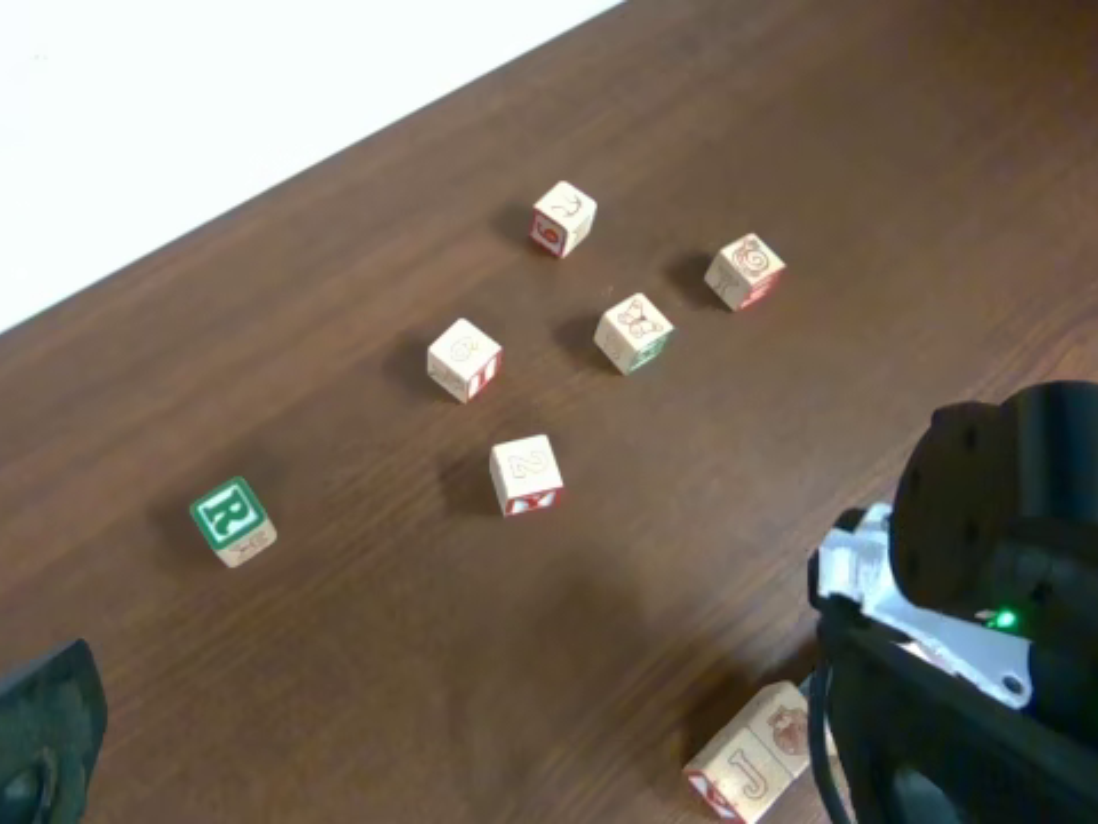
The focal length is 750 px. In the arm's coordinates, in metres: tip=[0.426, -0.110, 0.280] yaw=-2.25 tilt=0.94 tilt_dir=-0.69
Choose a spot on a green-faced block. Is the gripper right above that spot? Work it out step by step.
Green-faced block: pixel (236, 527)
Going straight down, the gripper lands at: (455, 770)
Gap right in the picture: about -0.110 m
Gap up in the picture: about 0.106 m
Picture right, in the arm's axes = (cos(yaw), sin(yaw)) = (cos(-2.25), sin(-2.25)) = (-0.628, -0.778)
Picture up, in the arm's axes = (-sin(yaw), cos(yaw)) = (0.778, -0.628)
Move = gap right * picture right + gap up * picture up = -0.110 * (-0.628, -0.778) + 0.106 * (0.778, -0.628) = (0.152, 0.019) m
Target = tip + move = (0.426, -0.110) + (0.152, 0.019) = (0.578, -0.091) m
Distance to move = sqrt(0.152^2 + 0.019^2) = 0.153 m
Lined up (within 0.02 m)? 0.153 >= 0.02, so no
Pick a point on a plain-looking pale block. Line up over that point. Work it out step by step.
Plain-looking pale block: pixel (465, 353)
Going straight down, the gripper lands at: (455, 770)
Gap right in the picture: about 0.002 m
Gap up in the picture: about 0.211 m
Picture right, in the arm's axes = (cos(yaw), sin(yaw)) = (cos(-2.25), sin(-2.25)) = (-0.628, -0.778)
Picture up, in the arm's axes = (-sin(yaw), cos(yaw)) = (0.778, -0.628)
Move = gap right * picture right + gap up * picture up = 0.002 * (-0.628, -0.778) + 0.211 * (0.778, -0.628) = (0.163, -0.134) m
Target = tip + move = (0.426, -0.110) + (0.163, -0.134) = (0.589, -0.244) m
Distance to move = sqrt(0.163^2 + (-0.134)^2) = 0.211 m
Already lined up (within 0.02 m)? 0.211 >= 0.02, so no
